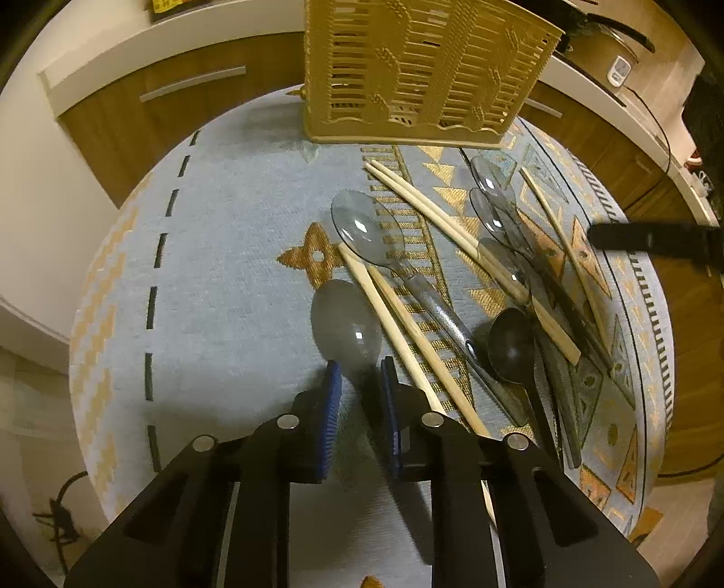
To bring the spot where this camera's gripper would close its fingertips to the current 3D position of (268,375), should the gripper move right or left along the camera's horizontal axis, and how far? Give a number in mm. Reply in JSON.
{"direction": "left", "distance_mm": 45}

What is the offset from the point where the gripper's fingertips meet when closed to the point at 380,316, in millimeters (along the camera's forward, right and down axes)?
(11, 10, -26)

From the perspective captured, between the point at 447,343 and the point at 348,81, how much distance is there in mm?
178

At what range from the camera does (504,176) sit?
0.661 ft

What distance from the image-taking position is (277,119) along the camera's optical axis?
0.201m

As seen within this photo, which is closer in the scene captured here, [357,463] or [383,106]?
[357,463]

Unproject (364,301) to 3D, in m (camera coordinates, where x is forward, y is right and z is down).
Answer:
(0.144, 0.002, 0.000)

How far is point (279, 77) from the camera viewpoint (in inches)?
9.41

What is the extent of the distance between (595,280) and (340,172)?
226 mm

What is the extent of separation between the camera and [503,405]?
0.433 ft

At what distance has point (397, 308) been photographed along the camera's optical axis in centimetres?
14.3

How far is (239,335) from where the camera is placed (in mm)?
133

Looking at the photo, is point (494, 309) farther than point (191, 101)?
No

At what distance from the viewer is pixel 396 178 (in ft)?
0.581

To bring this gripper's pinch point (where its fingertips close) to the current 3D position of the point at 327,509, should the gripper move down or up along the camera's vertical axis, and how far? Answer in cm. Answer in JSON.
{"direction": "down", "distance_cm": 6.6}

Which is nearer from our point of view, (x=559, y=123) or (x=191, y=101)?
(x=191, y=101)

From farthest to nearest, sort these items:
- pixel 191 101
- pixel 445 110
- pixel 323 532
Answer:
1. pixel 191 101
2. pixel 445 110
3. pixel 323 532

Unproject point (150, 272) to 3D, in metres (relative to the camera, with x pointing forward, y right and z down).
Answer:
(0.139, -0.134, -0.017)

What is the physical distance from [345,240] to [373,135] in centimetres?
10.3

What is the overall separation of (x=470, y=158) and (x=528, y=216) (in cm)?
6.9

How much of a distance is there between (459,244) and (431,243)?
0.060 ft

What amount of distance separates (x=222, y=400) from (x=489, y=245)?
7.19 inches

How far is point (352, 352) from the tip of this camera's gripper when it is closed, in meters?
0.011

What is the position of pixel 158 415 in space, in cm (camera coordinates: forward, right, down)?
(11.0, -10.9, 6.2)

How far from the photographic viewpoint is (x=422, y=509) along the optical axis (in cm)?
10.9

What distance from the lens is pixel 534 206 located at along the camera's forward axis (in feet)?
0.633

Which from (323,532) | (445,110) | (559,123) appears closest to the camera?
(323,532)
